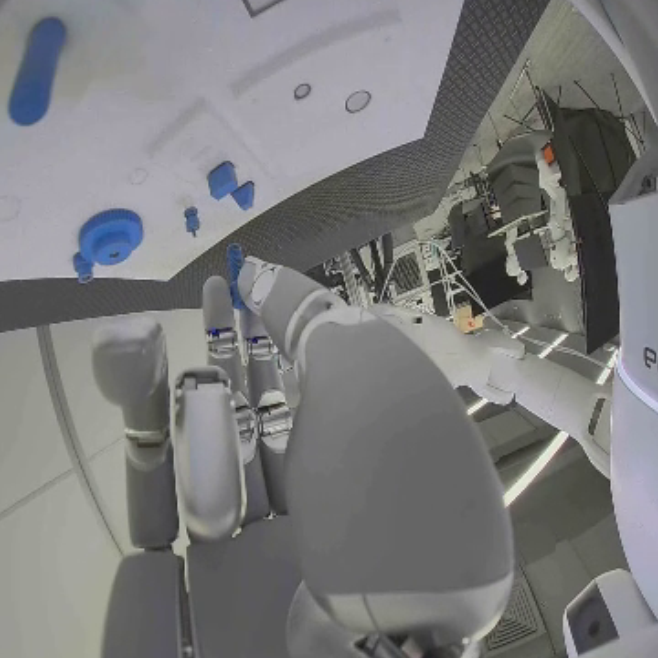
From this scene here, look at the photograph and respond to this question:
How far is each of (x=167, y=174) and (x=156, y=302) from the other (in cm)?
31.3

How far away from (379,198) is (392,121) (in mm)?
187

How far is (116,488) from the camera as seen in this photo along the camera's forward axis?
64.5 centimetres

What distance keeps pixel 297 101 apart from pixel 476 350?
0.39 meters

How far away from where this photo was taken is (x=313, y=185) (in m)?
0.29

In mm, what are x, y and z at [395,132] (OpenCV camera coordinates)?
(73, -172, 235)

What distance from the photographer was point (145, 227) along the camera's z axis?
0.20 meters

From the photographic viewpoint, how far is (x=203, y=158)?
165mm

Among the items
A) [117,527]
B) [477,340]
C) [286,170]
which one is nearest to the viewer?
[286,170]

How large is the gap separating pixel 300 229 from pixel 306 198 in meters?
0.09

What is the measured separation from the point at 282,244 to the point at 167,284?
0.681ft

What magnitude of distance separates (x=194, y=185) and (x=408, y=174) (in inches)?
11.93

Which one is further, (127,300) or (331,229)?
(331,229)

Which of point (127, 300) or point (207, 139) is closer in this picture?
point (207, 139)

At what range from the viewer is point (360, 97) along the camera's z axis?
171mm

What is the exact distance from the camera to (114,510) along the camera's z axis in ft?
2.00

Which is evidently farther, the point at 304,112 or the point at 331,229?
the point at 331,229

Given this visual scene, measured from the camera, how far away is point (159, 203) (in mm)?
183

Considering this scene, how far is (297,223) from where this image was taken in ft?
1.25

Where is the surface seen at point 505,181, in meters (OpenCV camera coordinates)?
(1.062, -0.739, 1.193)

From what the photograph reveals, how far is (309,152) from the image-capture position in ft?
0.72

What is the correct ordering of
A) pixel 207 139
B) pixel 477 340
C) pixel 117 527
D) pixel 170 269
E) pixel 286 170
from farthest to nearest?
pixel 117 527, pixel 477 340, pixel 170 269, pixel 286 170, pixel 207 139

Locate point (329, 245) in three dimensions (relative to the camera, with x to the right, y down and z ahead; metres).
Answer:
(0.003, -0.154, 0.558)
